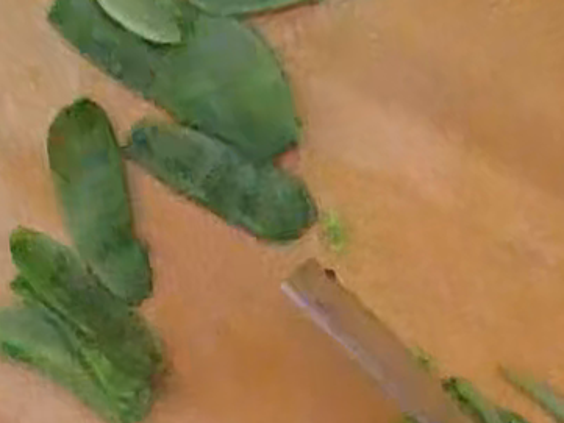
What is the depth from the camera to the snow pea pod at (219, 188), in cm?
37.9
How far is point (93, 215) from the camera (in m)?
0.380
